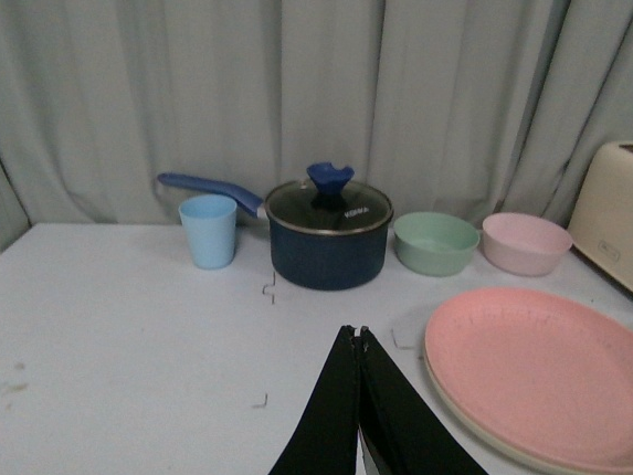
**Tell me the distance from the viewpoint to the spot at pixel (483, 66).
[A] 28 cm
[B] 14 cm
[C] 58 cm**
C

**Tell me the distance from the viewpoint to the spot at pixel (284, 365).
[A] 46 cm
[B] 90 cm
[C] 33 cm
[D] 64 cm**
A

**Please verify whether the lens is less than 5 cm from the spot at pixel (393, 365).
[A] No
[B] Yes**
A

